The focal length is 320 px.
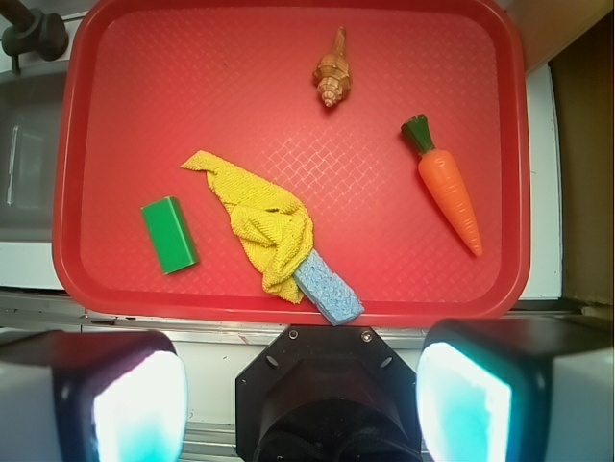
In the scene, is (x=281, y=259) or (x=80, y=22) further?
(x=80, y=22)

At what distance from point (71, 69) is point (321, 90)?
241 millimetres

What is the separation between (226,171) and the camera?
27.0 centimetres

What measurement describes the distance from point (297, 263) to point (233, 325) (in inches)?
3.49

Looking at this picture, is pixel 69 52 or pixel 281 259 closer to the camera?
pixel 281 259

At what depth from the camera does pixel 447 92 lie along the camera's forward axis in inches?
10.96

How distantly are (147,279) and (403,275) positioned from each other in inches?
8.93

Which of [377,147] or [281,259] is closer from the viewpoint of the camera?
[281,259]

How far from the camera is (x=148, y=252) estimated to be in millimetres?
284

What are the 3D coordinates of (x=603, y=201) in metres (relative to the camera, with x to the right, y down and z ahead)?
(0.254, -0.028, 0.231)

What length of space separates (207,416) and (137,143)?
257 mm

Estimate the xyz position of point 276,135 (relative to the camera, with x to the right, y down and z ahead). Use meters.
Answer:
(-0.014, -0.090, 0.282)

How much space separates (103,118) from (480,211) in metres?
0.357

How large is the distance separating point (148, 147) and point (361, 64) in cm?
21.0

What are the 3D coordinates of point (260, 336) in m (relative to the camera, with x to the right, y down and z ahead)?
(-0.028, 0.089, 0.278)

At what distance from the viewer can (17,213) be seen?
0.969 feet

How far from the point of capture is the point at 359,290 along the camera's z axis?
10.75 inches

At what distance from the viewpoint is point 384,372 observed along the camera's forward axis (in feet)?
0.805

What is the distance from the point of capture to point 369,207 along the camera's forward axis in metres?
0.276

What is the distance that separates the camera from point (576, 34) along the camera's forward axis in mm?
200

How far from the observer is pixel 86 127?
29.0 cm
